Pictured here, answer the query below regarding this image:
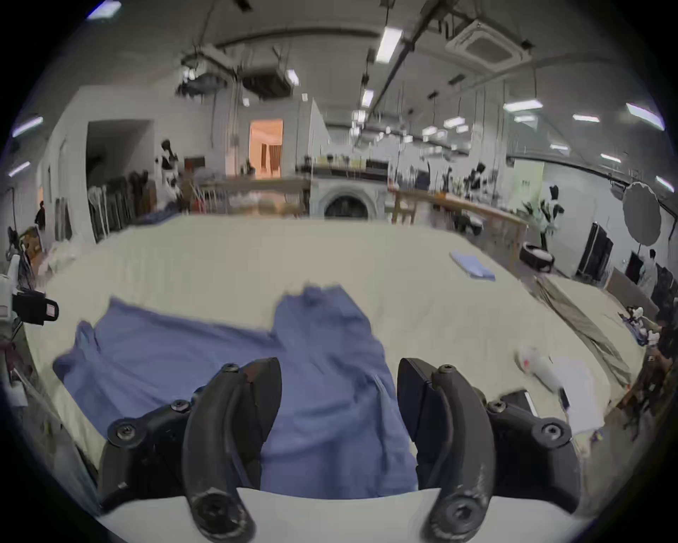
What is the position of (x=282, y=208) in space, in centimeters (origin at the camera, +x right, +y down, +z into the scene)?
(-55.5, -61.4, 185.9)

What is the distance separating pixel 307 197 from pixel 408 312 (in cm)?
157.8

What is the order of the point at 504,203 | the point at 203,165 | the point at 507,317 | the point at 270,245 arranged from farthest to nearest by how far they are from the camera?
1. the point at 203,165
2. the point at 504,203
3. the point at 270,245
4. the point at 507,317

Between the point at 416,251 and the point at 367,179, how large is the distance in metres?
0.911

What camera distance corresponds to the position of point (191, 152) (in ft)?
12.895

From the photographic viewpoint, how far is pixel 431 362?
306 millimetres

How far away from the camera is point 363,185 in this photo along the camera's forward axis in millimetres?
1435

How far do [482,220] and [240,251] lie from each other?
188.28 inches

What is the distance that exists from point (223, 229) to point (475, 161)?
280.73 inches

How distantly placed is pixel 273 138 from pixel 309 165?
406.9 centimetres

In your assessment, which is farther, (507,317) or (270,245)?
(270,245)

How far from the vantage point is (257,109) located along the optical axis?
463.8 cm

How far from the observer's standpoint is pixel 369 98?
522.0cm

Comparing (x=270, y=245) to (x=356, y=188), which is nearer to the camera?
(x=270, y=245)

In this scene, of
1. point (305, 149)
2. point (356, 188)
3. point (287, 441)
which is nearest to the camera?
point (287, 441)

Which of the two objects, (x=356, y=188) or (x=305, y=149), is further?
(x=305, y=149)

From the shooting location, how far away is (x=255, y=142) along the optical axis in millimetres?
5248

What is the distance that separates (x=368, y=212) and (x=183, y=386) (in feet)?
5.141

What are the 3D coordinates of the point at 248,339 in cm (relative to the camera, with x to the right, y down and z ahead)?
(-16.3, 12.2, 32.4)

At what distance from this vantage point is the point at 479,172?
126.28 inches

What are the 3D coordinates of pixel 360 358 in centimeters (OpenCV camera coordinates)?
(3.5, 14.5, 31.1)

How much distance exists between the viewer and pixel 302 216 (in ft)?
6.022

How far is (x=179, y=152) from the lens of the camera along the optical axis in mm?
3514
